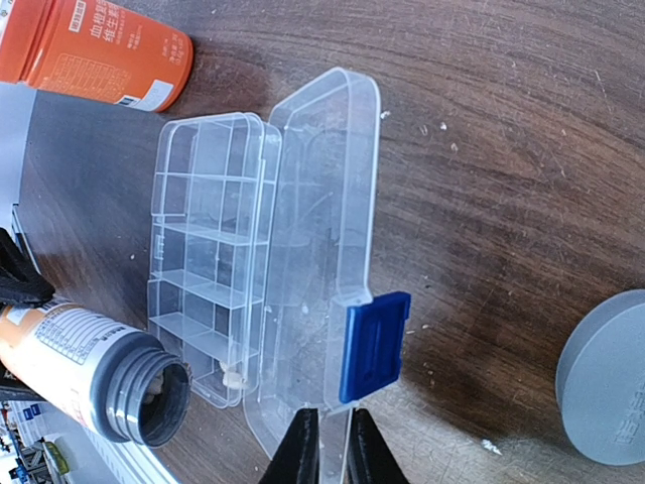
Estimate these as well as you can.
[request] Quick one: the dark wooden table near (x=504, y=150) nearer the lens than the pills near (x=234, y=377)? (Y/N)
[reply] Y.
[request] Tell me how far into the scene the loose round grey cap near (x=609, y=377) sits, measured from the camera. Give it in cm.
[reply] 6.3 cm.
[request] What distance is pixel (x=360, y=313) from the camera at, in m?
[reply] 0.072 m.
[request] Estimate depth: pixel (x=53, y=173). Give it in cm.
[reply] 31.0 cm.
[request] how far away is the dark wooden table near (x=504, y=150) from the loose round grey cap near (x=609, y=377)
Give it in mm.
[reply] 73 mm.
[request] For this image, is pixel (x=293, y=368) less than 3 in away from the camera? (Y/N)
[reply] N.
